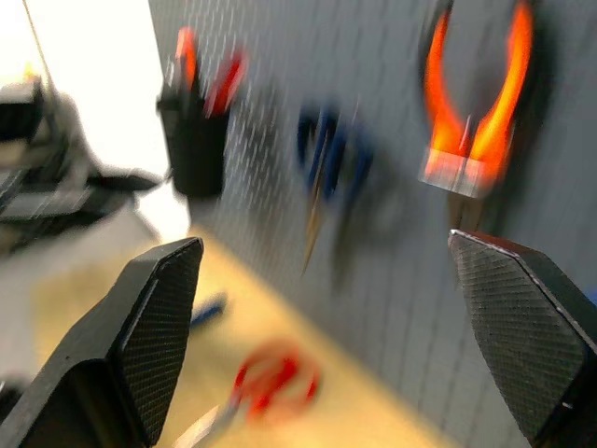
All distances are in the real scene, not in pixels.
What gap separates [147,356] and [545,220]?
0.683 ft

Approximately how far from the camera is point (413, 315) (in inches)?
12.06

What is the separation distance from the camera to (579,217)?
182 mm

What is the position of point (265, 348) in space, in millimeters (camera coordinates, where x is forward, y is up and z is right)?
(447, -152, -35)

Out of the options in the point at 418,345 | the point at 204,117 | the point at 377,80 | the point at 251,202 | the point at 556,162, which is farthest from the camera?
the point at 251,202

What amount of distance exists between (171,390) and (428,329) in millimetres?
265

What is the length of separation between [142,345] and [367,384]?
1.217 feet

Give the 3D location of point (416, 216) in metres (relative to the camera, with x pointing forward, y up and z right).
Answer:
(0.264, 0.006, 0.088)

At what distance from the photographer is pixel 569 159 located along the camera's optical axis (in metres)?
0.178

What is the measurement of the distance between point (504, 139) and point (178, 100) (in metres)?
0.296

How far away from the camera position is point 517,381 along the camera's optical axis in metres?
0.074

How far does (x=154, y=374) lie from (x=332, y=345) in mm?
394

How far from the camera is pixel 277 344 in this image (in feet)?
1.475

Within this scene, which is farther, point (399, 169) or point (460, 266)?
point (399, 169)

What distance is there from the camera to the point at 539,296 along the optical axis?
0.068 meters

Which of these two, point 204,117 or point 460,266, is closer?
point 460,266

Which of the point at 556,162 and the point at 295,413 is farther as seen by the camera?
the point at 295,413

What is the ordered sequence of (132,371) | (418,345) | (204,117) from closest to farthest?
(132,371)
(418,345)
(204,117)

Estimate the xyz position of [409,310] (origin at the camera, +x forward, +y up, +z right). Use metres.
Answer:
(0.307, -0.073, 0.097)

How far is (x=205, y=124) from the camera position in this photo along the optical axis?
0.375 metres

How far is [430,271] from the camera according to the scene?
0.272 metres

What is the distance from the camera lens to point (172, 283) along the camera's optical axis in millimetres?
78

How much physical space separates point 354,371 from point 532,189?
28.4 centimetres
